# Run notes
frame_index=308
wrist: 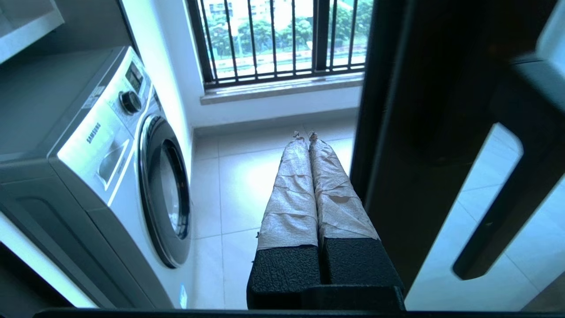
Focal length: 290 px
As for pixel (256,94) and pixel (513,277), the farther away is pixel (256,94).
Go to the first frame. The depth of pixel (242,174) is 1.72 metres.
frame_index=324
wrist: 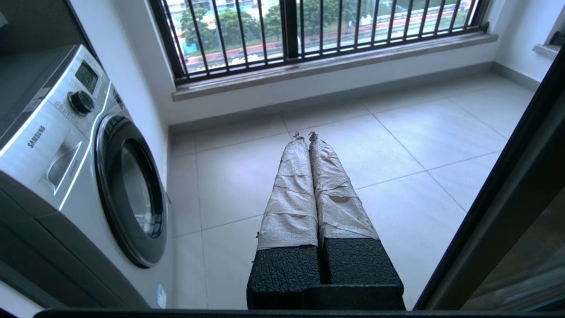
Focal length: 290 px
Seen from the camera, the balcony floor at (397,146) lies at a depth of 1.73 metres.
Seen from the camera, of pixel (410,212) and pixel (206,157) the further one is pixel (206,157).
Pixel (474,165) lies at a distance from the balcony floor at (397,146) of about 0.41 metres.
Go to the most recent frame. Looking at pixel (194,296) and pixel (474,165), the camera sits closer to pixel (194,296).
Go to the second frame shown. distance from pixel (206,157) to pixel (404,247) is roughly 1.20 metres
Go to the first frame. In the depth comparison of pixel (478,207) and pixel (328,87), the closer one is pixel (478,207).
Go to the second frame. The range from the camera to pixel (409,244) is 1.28 metres.
